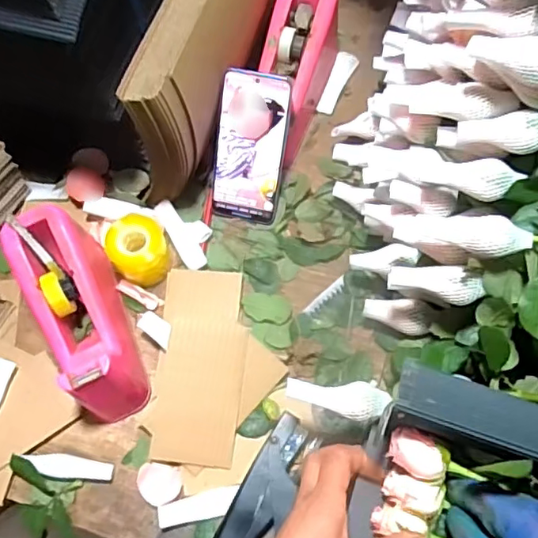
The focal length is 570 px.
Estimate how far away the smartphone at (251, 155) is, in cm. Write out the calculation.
Opposite edges: (259, 71), (238, 217)
Physical size across the line of sight ~ 15.9 cm
Size in pixels = sqrt((259 - 238)**2 + (217 - 71)**2) = 148 px
Distance = focal length * physical size / size in pixels = 570 * 15.9 / 148 = 61.2 cm
